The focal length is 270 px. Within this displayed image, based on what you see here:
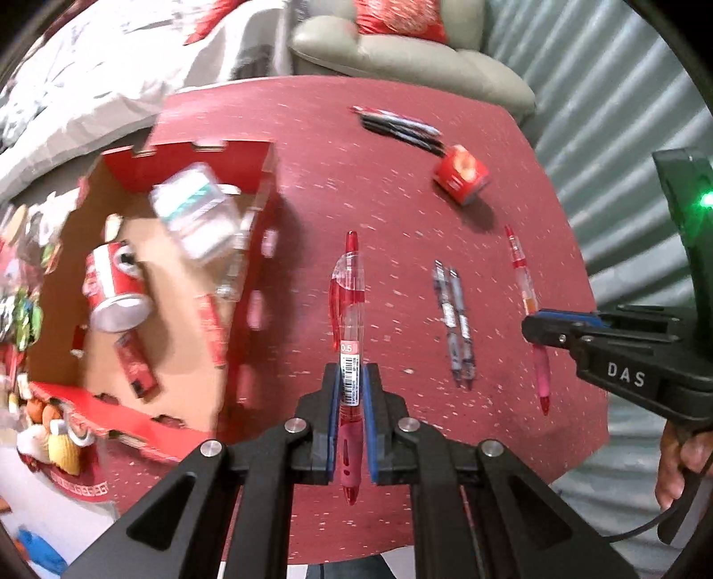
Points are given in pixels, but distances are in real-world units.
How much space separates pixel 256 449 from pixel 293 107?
465 millimetres

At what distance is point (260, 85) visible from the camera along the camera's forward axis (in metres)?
0.364

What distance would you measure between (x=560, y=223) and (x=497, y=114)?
0.299 metres

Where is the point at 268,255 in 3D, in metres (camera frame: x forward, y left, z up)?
(0.282, 0.088, 0.052)

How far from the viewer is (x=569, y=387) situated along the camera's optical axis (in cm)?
29.6

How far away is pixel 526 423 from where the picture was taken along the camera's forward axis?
0.895 feet

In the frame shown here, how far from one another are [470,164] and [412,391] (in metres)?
0.275

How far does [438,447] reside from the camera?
2.72 inches

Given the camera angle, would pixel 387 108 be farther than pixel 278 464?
Yes

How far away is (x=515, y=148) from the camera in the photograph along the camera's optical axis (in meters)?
0.417

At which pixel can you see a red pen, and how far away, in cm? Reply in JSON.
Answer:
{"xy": [348, 307], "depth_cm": 11.9}

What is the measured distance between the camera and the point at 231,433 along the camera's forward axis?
21.3 cm

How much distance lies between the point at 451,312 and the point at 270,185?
0.749 ft

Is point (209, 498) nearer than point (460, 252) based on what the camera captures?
Yes

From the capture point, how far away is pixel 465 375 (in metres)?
0.274

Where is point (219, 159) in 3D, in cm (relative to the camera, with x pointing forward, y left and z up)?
(23.7, 13.8, 15.3)

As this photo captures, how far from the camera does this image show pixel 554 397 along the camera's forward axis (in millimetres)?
288

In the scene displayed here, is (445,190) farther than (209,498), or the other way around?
(445,190)
